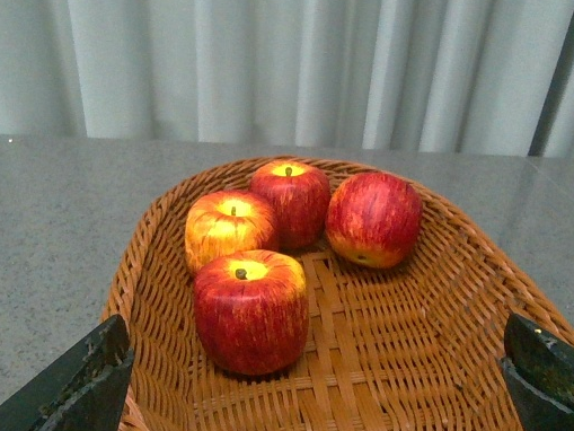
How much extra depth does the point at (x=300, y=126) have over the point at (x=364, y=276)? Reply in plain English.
Relative to the camera, the point at (x=300, y=126) is deeper than the point at (x=364, y=276) by 0.297 m.
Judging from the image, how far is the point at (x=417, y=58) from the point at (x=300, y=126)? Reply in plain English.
As the crow flies, the point at (x=417, y=58) to the point at (x=300, y=126) is 0.187 m.
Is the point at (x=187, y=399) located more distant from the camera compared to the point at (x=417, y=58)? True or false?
false
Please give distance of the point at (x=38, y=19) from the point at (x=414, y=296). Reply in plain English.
The real-world distance between the point at (x=38, y=19) and the point at (x=414, y=296) is approximately 0.613 m.
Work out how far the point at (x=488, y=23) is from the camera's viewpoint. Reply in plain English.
Measured from the camera, the point at (x=488, y=23) is 0.622 m away.
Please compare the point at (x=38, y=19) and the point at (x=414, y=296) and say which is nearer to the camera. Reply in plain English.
In the comparison between the point at (x=38, y=19) and the point at (x=414, y=296), the closer to the camera is the point at (x=414, y=296).
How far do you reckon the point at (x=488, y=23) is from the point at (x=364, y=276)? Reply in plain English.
As the crow flies, the point at (x=488, y=23) to the point at (x=364, y=276) is 0.458 m.
